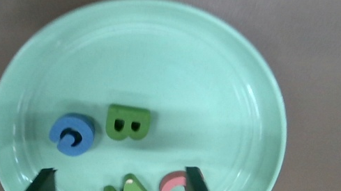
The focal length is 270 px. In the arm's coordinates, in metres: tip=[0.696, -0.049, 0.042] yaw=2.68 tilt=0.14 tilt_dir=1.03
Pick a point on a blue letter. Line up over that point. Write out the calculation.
Blue letter: at (72, 134)
Going straight down, the gripper lands at: (123, 143)
Gap right in the picture ≈ -0.037 m
Gap up in the picture ≈ 0.009 m
Picture right, in the arm's axes = (cos(yaw), sin(yaw)) = (cos(2.68), sin(2.68)) = (-0.895, 0.445)
Picture up, in the arm's axes = (-sin(yaw), cos(yaw)) = (-0.445, -0.895)
Move = gap right × picture right + gap up × picture up = -0.037 × (-0.895, 0.445) + 0.009 × (-0.445, -0.895) = (0.029, -0.025) m
Target = tip + move = (0.696, -0.049) + (0.029, -0.025) = (0.725, -0.074) m
Distance to move = √(0.029² + (-0.025)²) = 0.038 m
Lined up before the move (within 0.02 m)? 0.038 ≥ 0.02, so no
